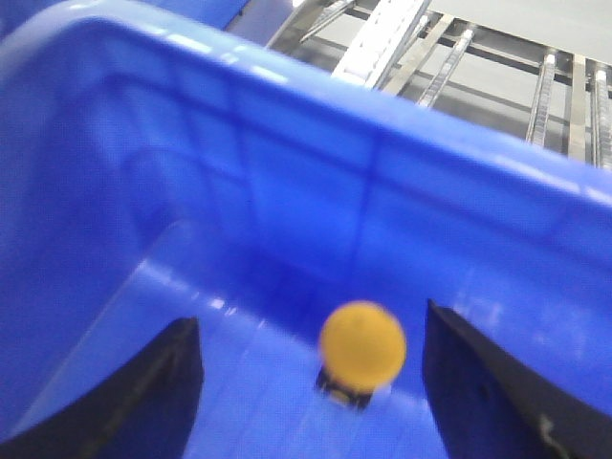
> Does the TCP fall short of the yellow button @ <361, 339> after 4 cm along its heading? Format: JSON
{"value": true}
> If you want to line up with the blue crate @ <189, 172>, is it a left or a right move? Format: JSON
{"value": "left"}
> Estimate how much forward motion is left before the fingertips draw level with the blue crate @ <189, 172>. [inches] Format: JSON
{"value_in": 6.3}
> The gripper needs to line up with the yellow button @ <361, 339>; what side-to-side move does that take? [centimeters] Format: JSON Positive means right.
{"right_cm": 2.3}
